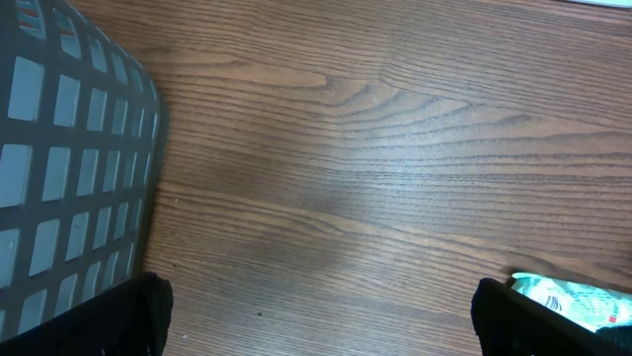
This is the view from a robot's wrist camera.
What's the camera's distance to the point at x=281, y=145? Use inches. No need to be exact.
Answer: The camera is separated from the point at x=281, y=145 by 12 inches.
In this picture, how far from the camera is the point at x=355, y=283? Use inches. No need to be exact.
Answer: Measured from the camera, the point at x=355, y=283 is 12 inches away.
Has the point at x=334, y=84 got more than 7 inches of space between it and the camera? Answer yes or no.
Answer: yes
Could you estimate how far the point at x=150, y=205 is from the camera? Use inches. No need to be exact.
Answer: The point at x=150, y=205 sits 11 inches from the camera.
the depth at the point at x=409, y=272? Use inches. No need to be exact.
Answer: The depth of the point at x=409, y=272 is 12 inches.
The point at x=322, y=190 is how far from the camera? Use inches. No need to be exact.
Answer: Looking through the camera, the point at x=322, y=190 is about 12 inches away.
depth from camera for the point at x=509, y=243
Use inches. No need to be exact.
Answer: The camera sees the point at x=509, y=243 at a depth of 11 inches.
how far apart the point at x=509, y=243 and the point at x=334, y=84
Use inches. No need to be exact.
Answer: Going straight from the point at x=509, y=243 to the point at x=334, y=84 covers 8 inches.
